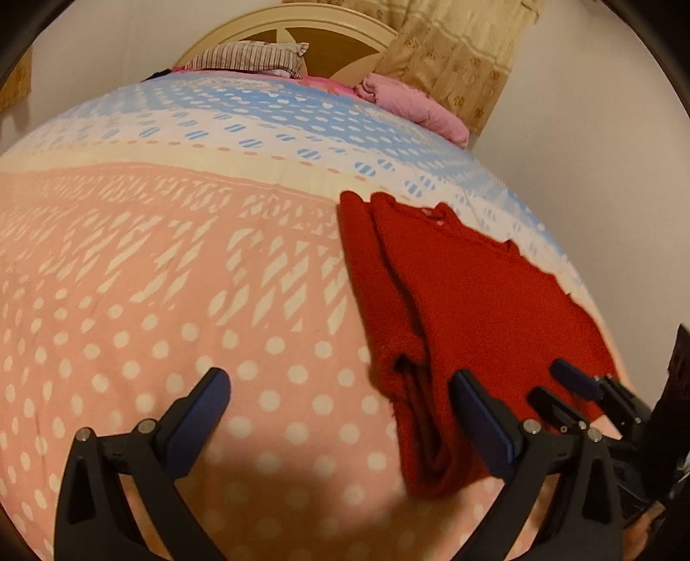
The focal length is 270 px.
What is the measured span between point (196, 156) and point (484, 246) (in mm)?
336

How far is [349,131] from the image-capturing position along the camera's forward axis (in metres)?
0.456

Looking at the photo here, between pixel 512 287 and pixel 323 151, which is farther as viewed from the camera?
pixel 323 151

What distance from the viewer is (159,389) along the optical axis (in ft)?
0.303

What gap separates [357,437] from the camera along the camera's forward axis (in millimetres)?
107

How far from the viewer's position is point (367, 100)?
99.9cm

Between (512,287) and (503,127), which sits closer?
(512,287)

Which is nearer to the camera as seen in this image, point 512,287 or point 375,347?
point 375,347

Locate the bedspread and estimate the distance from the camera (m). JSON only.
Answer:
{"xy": [173, 259], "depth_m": 0.140}

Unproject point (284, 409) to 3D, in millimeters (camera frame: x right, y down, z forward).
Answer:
(-23, 51, 107)

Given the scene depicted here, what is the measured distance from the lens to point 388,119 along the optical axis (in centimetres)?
77.3

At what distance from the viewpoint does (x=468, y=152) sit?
1578mm

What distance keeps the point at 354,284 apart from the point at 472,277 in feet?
0.366

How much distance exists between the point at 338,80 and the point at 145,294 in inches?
66.97

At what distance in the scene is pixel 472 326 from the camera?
163mm

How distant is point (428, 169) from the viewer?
1.527 ft

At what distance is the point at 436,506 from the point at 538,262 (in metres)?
0.473

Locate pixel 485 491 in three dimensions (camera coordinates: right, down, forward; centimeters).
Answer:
(8.6, 11.3, 10.1)
